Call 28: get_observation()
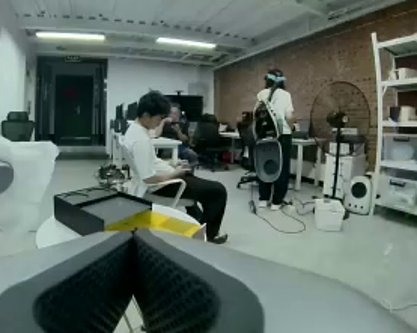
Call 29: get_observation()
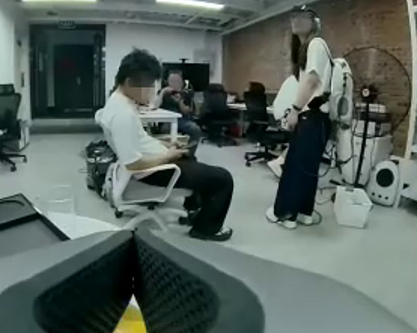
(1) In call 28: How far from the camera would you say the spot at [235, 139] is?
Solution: Looks like 17.8 ft.
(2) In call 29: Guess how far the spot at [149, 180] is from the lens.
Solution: It's about 4.6 ft away.
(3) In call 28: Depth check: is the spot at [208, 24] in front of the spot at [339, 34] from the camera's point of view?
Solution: no
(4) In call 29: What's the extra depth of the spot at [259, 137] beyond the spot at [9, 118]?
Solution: That's about 4.0 ft.
